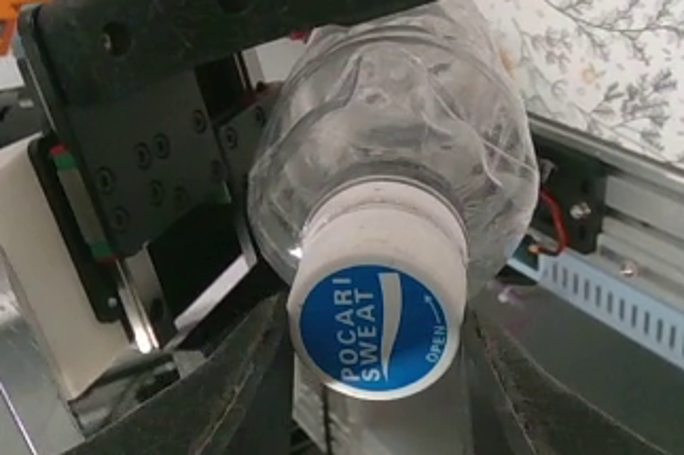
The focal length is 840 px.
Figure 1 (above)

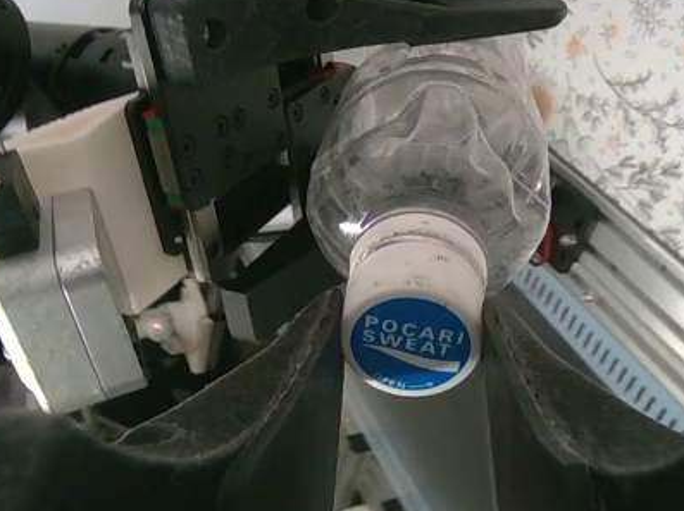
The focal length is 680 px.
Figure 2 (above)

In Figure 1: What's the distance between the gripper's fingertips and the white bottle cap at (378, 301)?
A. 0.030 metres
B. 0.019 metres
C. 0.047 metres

B

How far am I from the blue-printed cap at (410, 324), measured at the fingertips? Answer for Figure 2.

0.018 metres.

